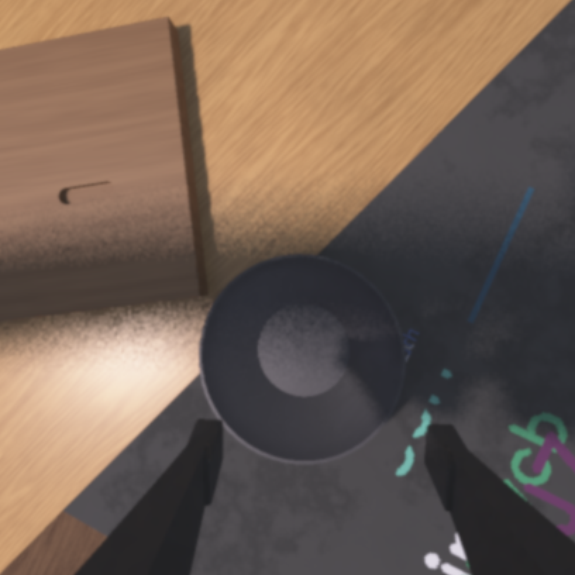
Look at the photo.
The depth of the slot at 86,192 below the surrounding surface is 0.4 cm.
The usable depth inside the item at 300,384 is 2.2 cm.
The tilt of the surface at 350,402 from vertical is 49°.
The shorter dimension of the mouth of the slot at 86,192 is 0.9 cm.
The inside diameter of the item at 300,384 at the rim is 9.4 cm.
